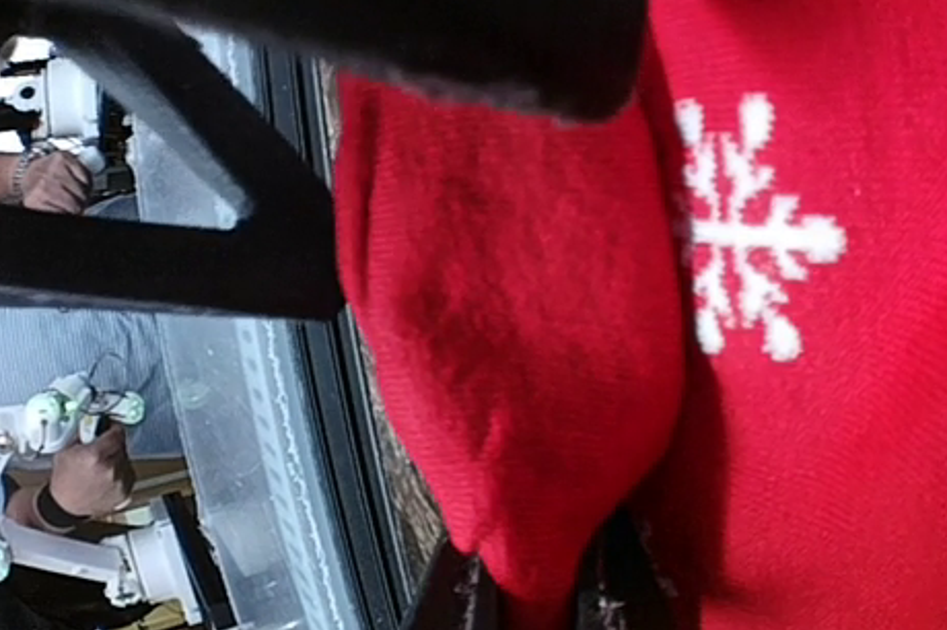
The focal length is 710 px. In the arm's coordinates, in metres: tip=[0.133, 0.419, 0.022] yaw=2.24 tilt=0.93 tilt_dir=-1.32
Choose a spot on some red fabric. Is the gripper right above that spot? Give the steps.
Red fabric: pixel (917, 311)
Where the gripper would land: (606, 500)
Gap right in the image ≈ 0.036 m
Gap up in the image ≈ 0.034 m
Image right, in the arm's axes = (cos(yaw), sin(yaw)) = (cos(2.24), sin(2.24)) = (-0.620, 0.784)
Image up, in the arm's axes = (-sin(yaw), cos(yaw)) = (-0.784, -0.620)
Move = gap right × image right + gap up × image up = 0.036 × (-0.620, 0.784) + 0.034 × (-0.784, -0.620) = (-0.049, 0.007) m
Target = tip + move = (0.133, 0.419) + (-0.049, 0.007) = (0.084, 0.426) m
Distance to move = √((-0.049)² + 0.007²) = 0.049 m
Lined up (within 0.02 m)? 0.049 ≥ 0.02, so no
